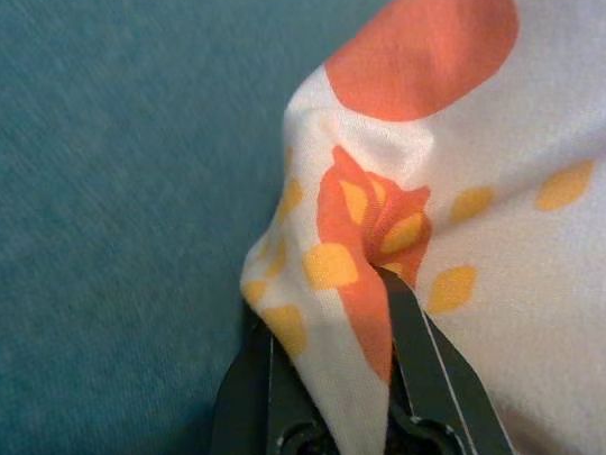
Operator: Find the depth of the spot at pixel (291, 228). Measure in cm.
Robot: Around 7.7 cm.
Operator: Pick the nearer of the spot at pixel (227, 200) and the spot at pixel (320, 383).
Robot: The spot at pixel (320, 383).
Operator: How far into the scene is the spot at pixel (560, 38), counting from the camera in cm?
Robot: Around 9.6 cm.
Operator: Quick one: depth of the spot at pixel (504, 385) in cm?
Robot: Around 7.5 cm.
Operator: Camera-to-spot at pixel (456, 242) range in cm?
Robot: Around 9.7 cm.
